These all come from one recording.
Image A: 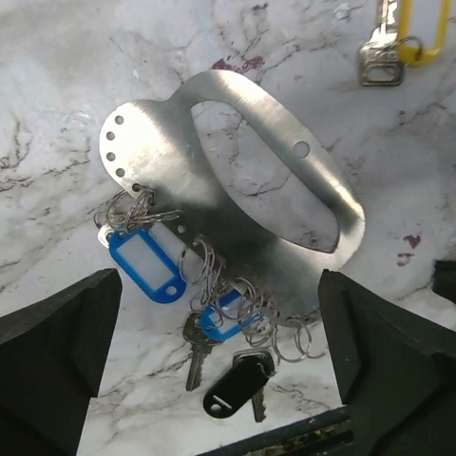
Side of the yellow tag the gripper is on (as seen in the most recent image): left
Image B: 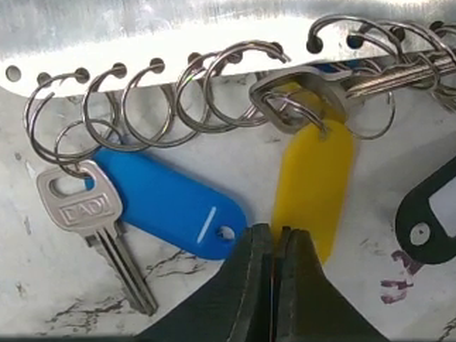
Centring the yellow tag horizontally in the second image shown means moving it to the left.
